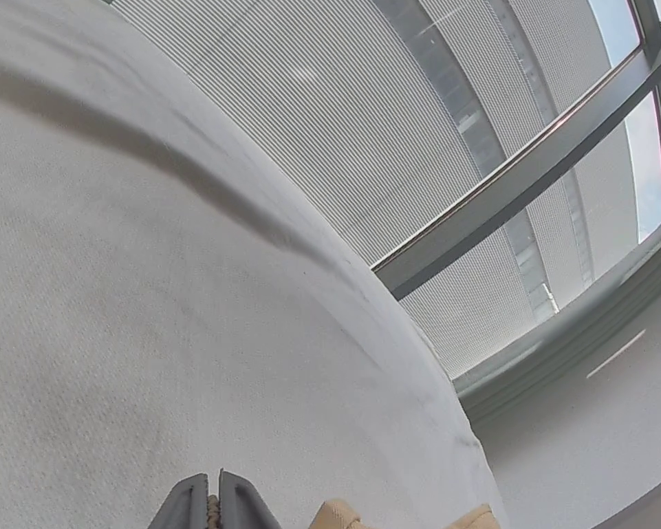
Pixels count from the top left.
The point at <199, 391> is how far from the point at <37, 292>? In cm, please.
approximately 8 cm
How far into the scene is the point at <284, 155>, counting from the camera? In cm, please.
approximately 109 cm
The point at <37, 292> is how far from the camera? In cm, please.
approximately 10 cm
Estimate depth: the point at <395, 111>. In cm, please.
approximately 113 cm
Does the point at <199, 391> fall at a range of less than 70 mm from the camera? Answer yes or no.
no
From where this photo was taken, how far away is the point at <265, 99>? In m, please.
approximately 0.99 m
